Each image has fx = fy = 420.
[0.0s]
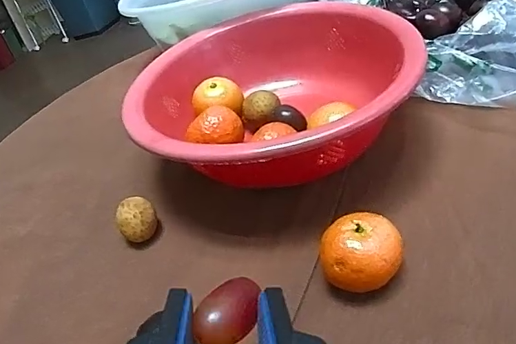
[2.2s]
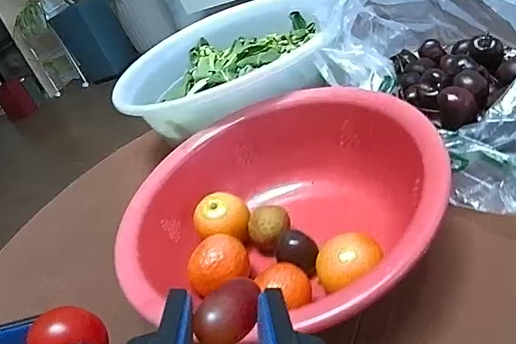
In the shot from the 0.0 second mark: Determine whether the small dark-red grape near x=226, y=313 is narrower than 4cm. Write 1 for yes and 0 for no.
1

